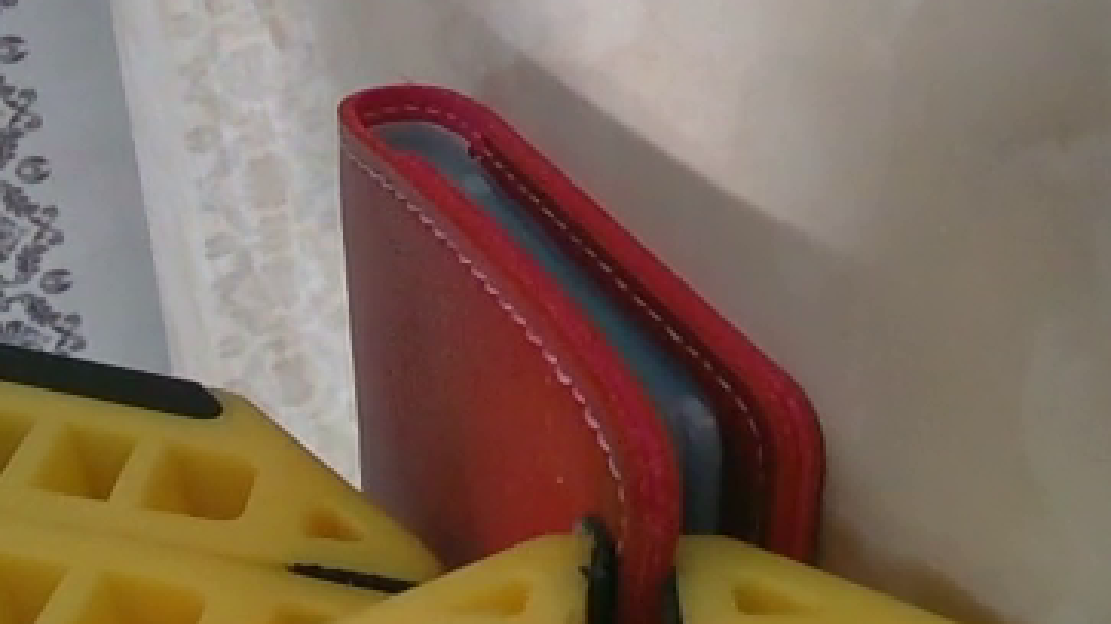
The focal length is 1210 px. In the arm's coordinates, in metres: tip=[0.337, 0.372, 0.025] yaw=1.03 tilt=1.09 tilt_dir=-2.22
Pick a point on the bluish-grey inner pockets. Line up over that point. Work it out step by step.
Bluish-grey inner pockets: pixel (687, 393)
Going straight down, the gripper lands at: (772, 543)
Offset right in the image ≈ -0.003 m
Offset up in the image ≈ 0.015 m
Image right, in the arm's axes = (cos(yaw), sin(yaw)) = (cos(1.03), sin(1.03)) = (0.515, 0.857)
Image up, in the arm's axes = (-sin(yaw), cos(yaw)) = (-0.857, 0.515)
Move = offset right × image right + offset up × image up = -0.003 × (0.515, 0.857) + 0.015 × (-0.857, 0.515) = (-0.014, 0.005) m
Goal = tip + move = (0.337, 0.372) + (-0.014, 0.005) = (0.323, 0.377) m
Distance to move = √((-0.014)² + 0.005²) = 0.015 m
Lined up to begin with (within 0.02 m)? 0.015 < 0.02, so yes
